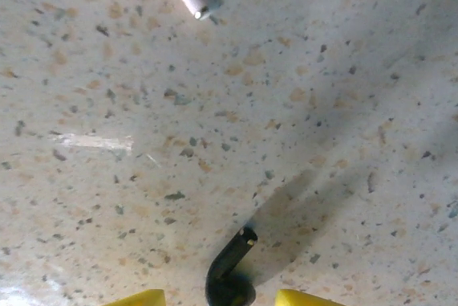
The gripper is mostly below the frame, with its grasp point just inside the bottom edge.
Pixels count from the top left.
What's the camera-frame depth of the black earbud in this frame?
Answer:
10.1 cm.
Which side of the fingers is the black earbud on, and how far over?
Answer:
Right by 0.3 cm.
